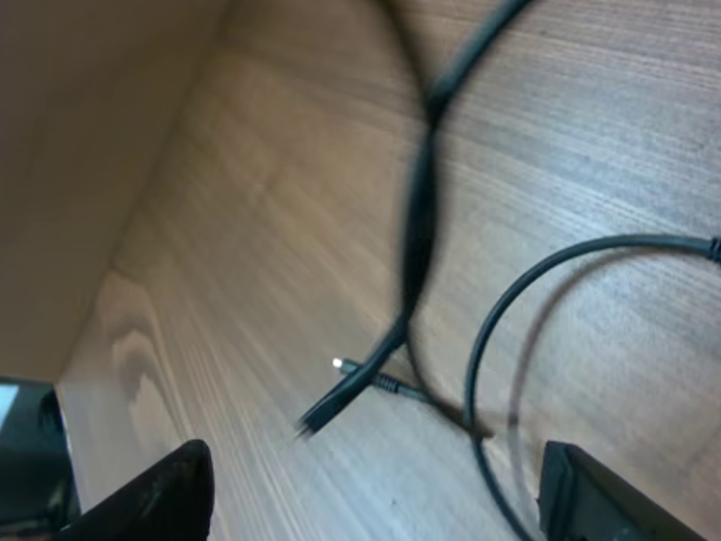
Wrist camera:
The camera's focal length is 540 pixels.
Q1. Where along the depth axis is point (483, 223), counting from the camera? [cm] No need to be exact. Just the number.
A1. 30

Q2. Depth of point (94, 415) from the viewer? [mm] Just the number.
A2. 642

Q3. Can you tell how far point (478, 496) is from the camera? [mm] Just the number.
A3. 265

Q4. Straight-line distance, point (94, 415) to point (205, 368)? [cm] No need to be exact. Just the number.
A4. 25

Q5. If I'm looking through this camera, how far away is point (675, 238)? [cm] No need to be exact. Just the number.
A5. 22

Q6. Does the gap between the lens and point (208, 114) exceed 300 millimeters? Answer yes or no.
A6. yes

